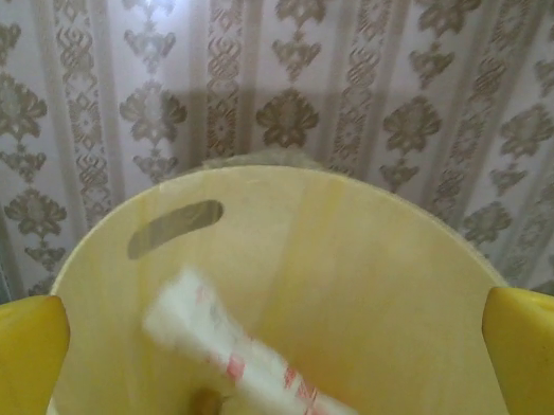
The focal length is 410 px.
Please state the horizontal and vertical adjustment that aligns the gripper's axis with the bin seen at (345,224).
In gripper coordinates, pointing the fingers straight at the bin seen at (345,224) calls for a shift of 6.6 cm right and 12.8 cm down.
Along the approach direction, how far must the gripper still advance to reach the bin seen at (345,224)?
Counting only the direction the gripper points, the bin seen at (345,224) is ahead of the jaw tips by 22.1 cm.
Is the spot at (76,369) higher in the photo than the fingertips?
No.
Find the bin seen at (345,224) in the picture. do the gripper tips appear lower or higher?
The gripper tips are lower in the picture.
